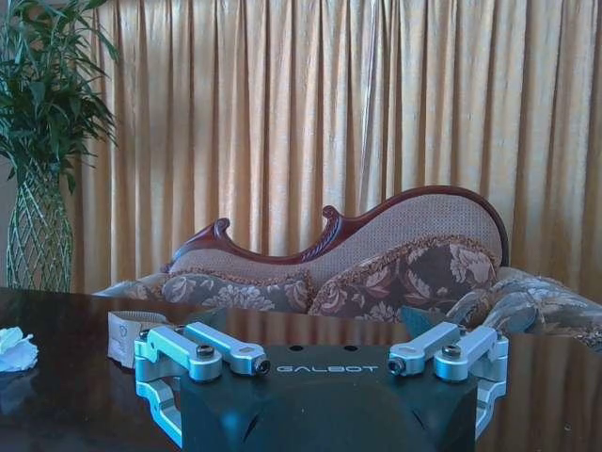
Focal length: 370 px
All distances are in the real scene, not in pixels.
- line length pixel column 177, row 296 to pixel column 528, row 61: 2.3 m.
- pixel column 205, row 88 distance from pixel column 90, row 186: 1.1 m.
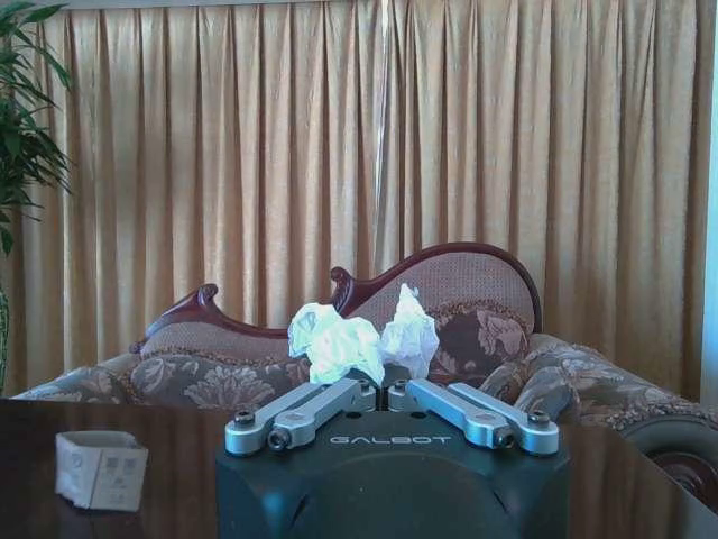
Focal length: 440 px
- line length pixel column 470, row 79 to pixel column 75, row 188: 2.3 m.
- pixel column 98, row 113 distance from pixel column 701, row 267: 3.3 m.
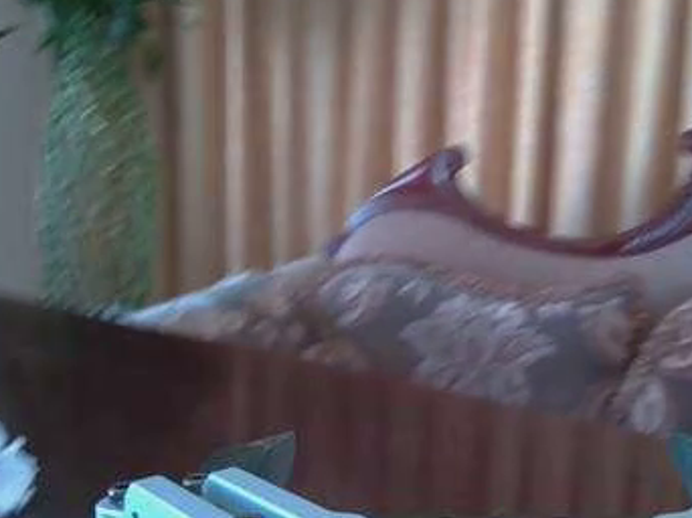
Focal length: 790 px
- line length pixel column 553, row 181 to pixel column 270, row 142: 1.0 m.
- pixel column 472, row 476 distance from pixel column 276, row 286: 1.3 m.
